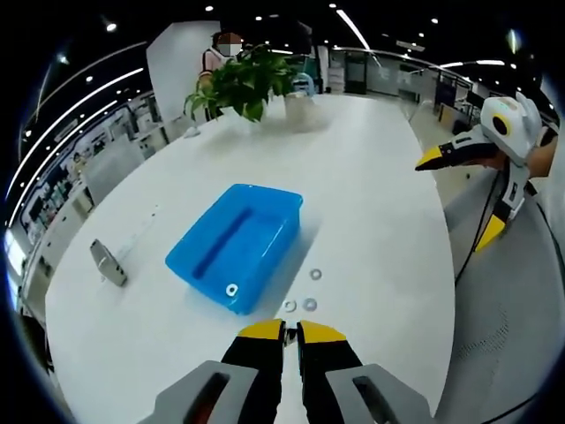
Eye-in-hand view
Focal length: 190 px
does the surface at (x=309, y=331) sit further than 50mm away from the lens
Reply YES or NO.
YES
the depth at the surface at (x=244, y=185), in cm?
28.0cm
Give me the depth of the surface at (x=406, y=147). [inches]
18.3in
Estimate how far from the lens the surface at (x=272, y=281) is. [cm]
22.7cm
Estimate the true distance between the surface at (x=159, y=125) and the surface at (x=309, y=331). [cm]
299.1cm
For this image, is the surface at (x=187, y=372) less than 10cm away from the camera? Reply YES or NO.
NO
